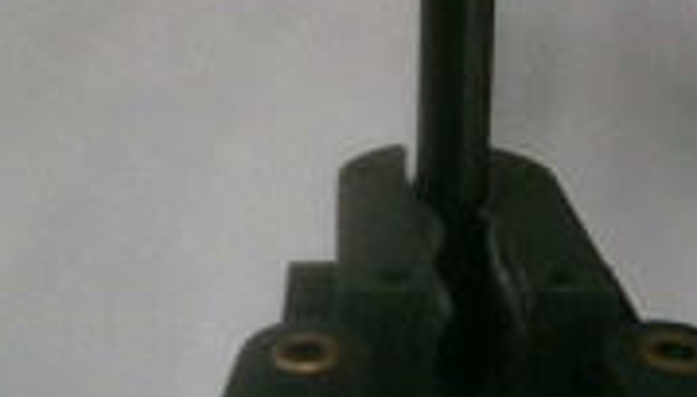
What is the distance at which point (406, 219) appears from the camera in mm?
94

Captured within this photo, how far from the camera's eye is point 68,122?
20.1cm

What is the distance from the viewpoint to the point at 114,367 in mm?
166

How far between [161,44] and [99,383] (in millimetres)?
99

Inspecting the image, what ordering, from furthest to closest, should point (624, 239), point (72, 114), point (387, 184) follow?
point (624, 239), point (72, 114), point (387, 184)

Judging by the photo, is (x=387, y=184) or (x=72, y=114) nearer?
(x=387, y=184)

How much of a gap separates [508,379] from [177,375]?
9.8cm

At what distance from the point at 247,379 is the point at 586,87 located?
21.4cm

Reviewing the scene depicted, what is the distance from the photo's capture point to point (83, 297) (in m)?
0.174

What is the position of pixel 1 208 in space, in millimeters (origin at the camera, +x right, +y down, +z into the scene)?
(-74, 2, 182)

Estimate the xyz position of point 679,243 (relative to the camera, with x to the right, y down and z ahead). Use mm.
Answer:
(89, 12, 227)

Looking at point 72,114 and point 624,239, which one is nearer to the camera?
point 72,114

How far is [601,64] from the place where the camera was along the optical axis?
27.2 centimetres

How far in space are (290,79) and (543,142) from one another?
0.074 m

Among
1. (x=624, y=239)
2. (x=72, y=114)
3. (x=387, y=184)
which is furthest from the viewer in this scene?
(x=624, y=239)

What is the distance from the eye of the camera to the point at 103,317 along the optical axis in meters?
0.172

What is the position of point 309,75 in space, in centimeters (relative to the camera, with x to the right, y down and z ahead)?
(-1.1, -3.4, 23.3)

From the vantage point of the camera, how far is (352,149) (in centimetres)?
22.0

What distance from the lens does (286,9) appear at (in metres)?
0.249

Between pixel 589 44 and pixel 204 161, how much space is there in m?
0.142

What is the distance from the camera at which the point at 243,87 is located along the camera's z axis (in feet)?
0.735
